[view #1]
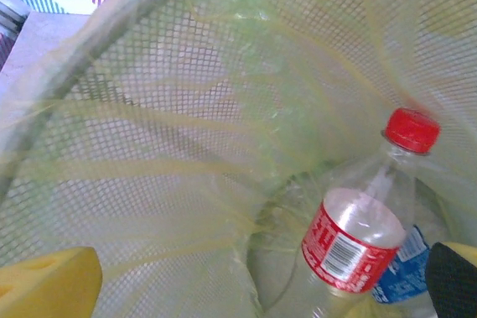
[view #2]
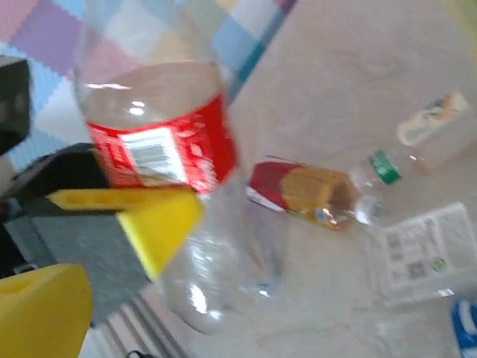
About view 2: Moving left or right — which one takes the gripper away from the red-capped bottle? right
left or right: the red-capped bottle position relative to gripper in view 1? right
